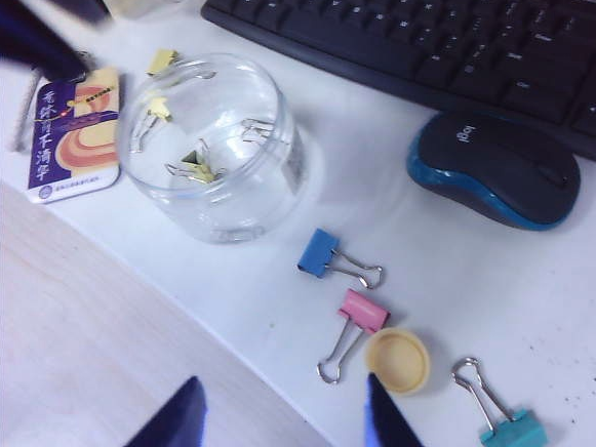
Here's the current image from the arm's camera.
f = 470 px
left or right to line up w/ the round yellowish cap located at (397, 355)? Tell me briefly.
In this image, the round yellowish cap located at (397, 355) sits on the gripper's right.
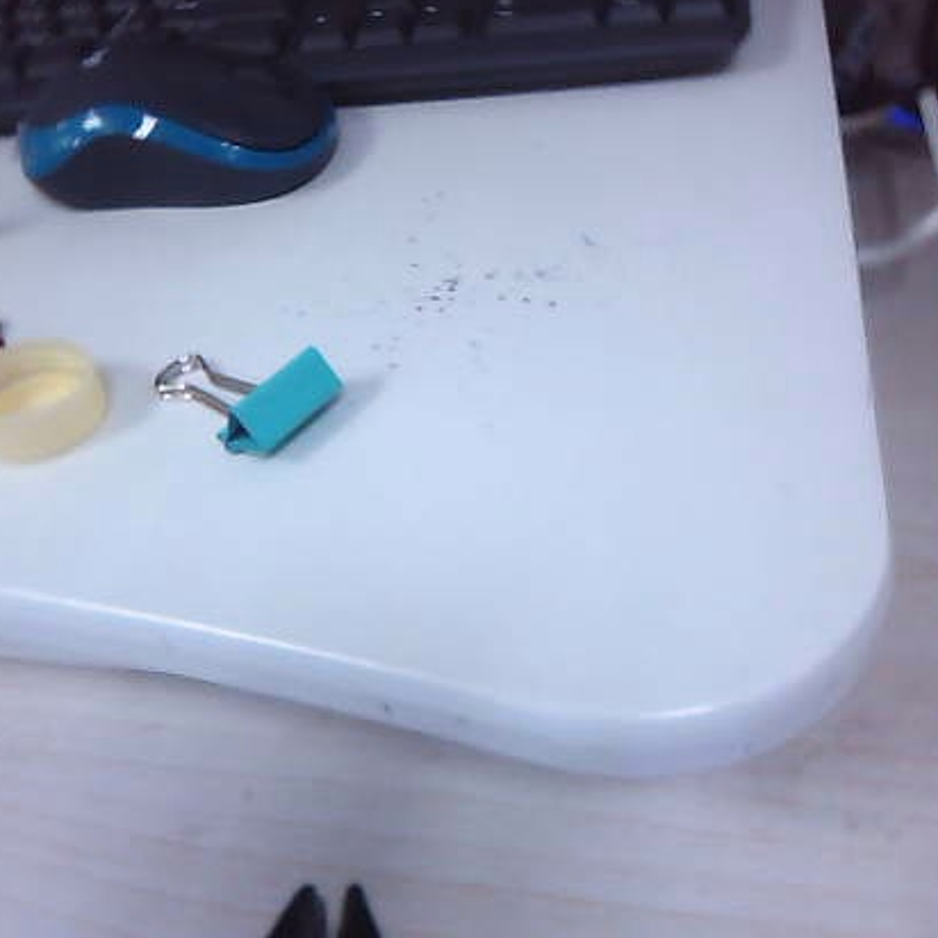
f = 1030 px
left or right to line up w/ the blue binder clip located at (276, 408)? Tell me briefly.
In this image, the blue binder clip located at (276, 408) sits on the gripper's left.
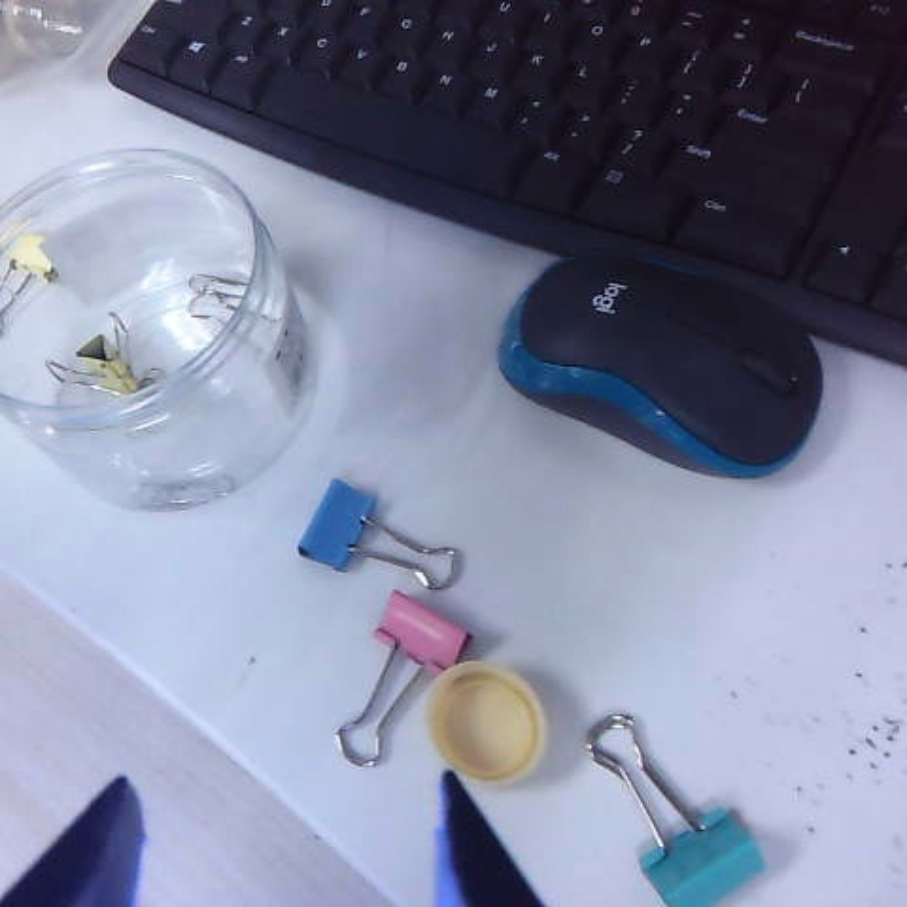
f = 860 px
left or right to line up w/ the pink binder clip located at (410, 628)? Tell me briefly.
In this image, the pink binder clip located at (410, 628) sits on the gripper's right.
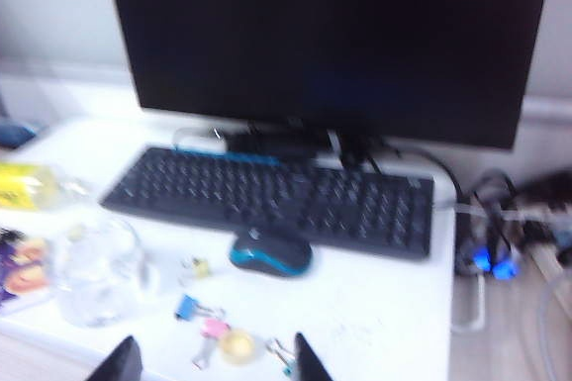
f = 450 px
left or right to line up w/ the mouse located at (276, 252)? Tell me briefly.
In this image, the mouse located at (276, 252) sits on the gripper's right.
